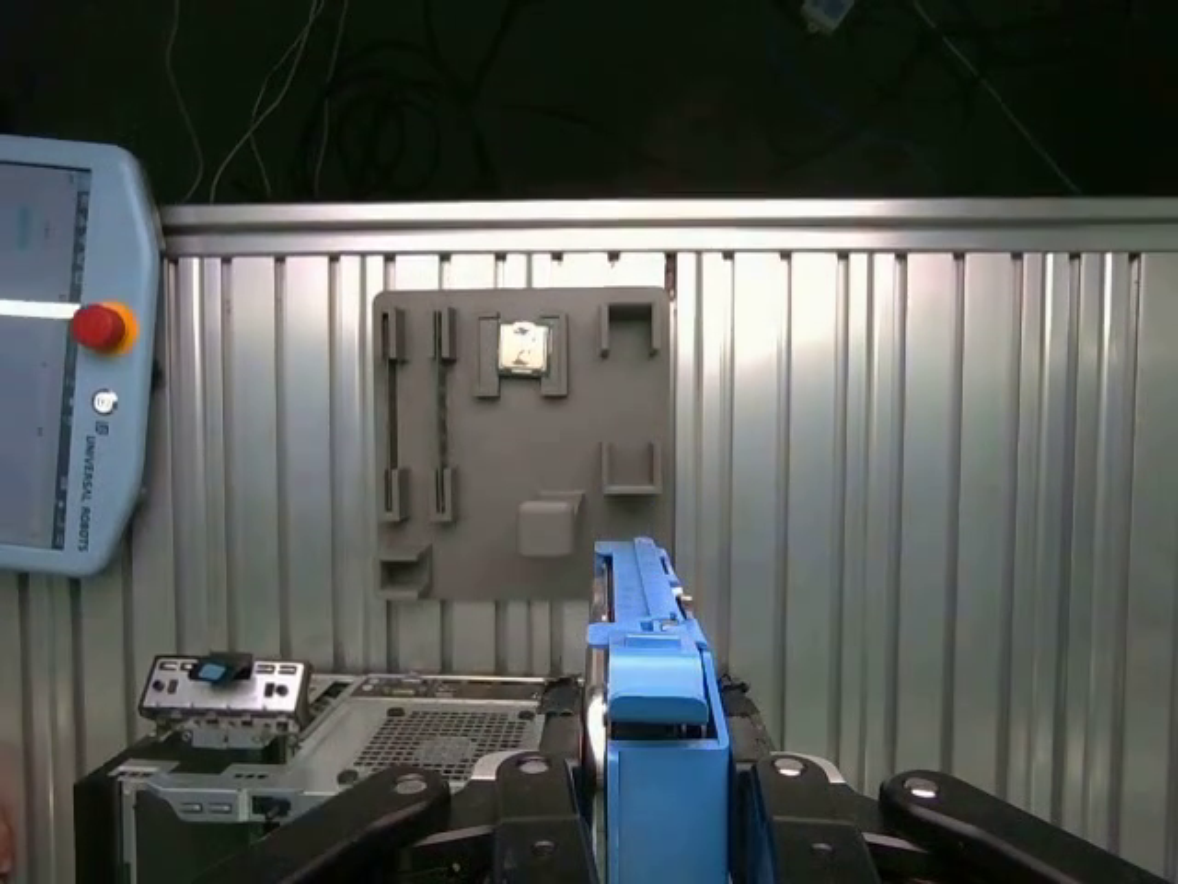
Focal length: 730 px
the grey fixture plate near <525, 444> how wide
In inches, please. Just about 8.1 inches.
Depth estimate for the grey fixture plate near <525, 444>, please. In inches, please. Looks like 20.0 inches.
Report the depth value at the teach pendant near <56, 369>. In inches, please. About 19.4 inches from the camera.
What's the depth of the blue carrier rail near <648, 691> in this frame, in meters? The depth is 0.124 meters.
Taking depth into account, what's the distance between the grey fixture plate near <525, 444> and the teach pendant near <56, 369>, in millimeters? 326 millimeters or so.
